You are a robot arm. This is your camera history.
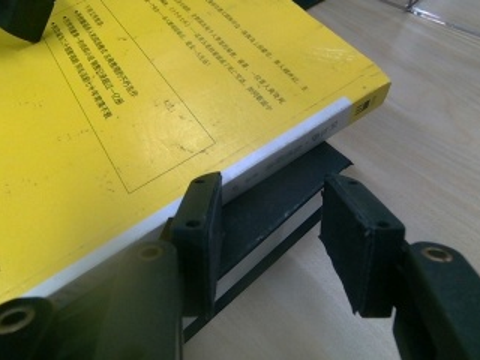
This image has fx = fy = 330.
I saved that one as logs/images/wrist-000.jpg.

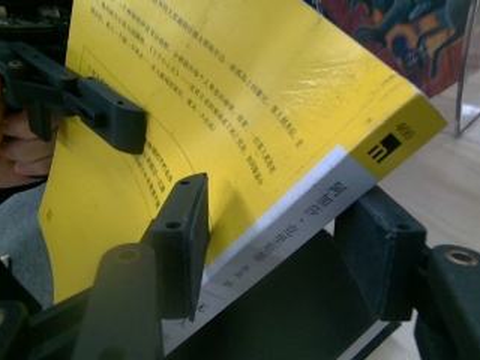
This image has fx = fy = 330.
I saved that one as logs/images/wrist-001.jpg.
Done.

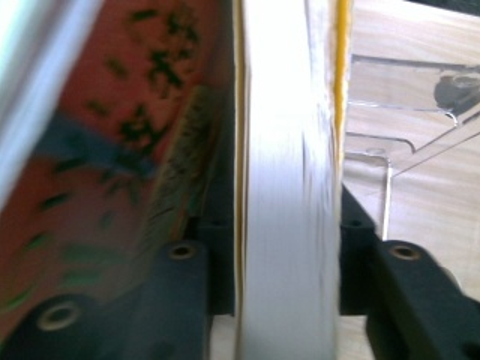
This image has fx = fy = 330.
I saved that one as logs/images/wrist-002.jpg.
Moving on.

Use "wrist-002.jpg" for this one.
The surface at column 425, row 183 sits 11.1 inches from the camera.
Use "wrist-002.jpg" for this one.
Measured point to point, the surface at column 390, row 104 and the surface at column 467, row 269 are 6.1 inches apart.
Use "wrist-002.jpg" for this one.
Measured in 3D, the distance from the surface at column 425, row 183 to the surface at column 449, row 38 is 5.7 inches.
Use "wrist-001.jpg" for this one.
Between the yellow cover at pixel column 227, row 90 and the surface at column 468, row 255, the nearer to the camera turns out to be the surface at column 468, row 255.
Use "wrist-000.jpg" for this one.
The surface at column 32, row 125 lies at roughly 4.6 inches from the camera.
